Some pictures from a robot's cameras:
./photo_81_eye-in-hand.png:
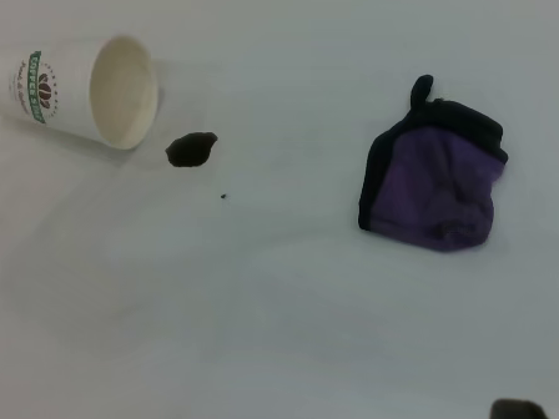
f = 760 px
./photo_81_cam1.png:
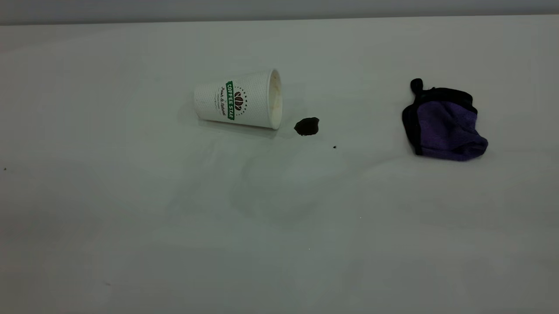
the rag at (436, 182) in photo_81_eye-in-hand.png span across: 4.0in
